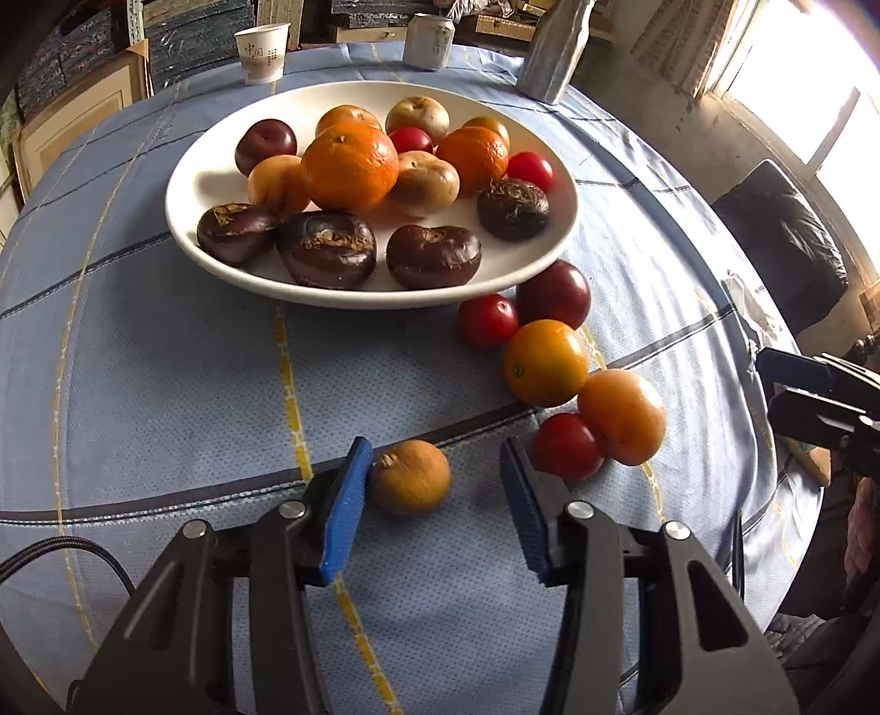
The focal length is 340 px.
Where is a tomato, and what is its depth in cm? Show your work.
Location: (487, 321)
Edge pixels: (457, 330), (516, 314)
Apparent size = sqrt((516 - 457)^2 + (330 - 314)^2) = 61 px
Physical size: about 2.7 cm
Distance from the camera = focal length * physical size / apparent size = 340 * 2.7 / 61 = 15.0 cm
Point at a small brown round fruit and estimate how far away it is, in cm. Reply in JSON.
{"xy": [441, 257], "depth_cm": 12.9}
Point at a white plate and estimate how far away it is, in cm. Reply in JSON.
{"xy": [206, 177], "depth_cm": 15.3}
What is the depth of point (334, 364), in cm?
14.3
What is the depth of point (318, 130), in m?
0.165
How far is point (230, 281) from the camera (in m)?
0.109
